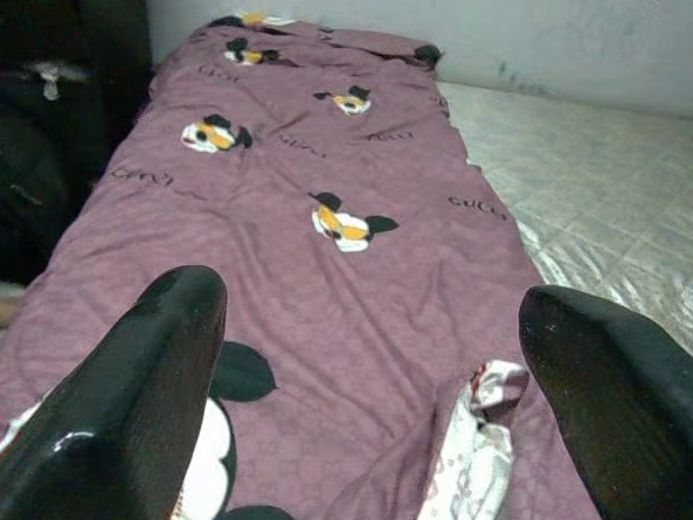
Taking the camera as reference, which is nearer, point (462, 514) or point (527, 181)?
point (462, 514)

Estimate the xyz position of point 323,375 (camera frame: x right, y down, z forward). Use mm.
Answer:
(-23, 112, 461)

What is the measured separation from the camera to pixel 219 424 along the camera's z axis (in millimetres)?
404

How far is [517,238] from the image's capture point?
2.348ft

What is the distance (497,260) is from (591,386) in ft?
1.96

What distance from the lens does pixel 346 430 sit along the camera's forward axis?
16.38 inches

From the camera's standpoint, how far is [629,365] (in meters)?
0.07

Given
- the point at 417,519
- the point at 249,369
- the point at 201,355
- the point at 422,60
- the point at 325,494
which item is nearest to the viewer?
the point at 201,355

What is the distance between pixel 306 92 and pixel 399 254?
529 millimetres

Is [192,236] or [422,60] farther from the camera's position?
[422,60]

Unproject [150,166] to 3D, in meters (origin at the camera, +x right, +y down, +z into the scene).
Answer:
(-0.298, -0.141, 0.722)

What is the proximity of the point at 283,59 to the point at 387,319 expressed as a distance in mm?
805

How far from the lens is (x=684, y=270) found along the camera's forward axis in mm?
760

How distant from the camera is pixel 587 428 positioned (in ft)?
0.26

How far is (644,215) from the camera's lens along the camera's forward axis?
2.913ft

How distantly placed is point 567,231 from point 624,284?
0.430 ft

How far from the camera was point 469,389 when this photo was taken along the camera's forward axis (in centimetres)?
40.3

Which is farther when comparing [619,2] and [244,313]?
[619,2]

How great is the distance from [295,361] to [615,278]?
0.52 meters

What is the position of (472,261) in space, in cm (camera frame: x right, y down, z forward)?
(17.0, 0.2, 64.3)

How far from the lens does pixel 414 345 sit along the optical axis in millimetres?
510

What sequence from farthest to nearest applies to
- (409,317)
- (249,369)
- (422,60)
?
(422,60), (409,317), (249,369)

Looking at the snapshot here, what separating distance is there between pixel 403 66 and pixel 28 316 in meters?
0.99
